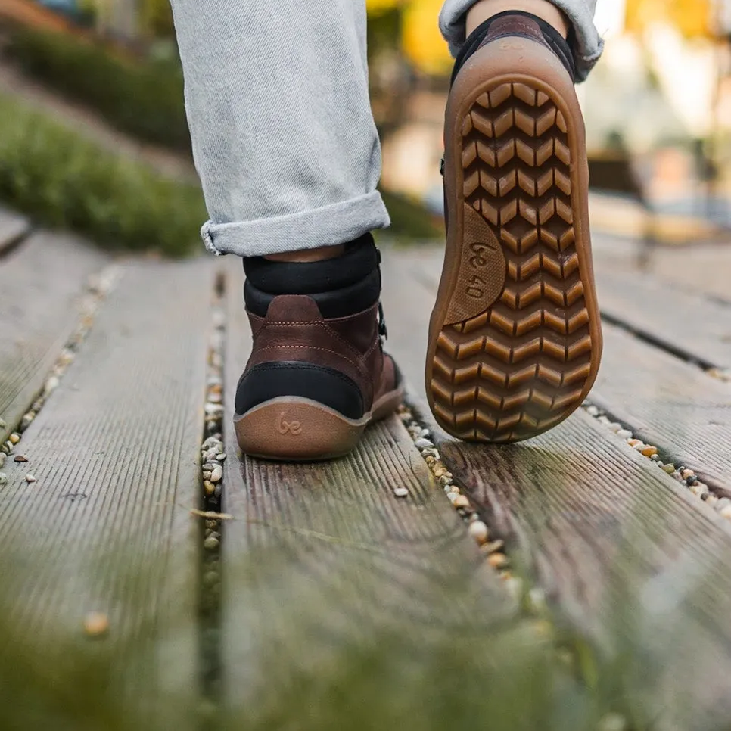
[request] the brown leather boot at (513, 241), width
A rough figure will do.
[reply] 0.09 m
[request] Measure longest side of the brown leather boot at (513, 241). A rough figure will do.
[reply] 0.28 m
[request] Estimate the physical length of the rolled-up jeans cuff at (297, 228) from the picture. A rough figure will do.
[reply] 0.13 m
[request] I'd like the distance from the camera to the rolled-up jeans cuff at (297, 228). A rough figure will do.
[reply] 1.20 m
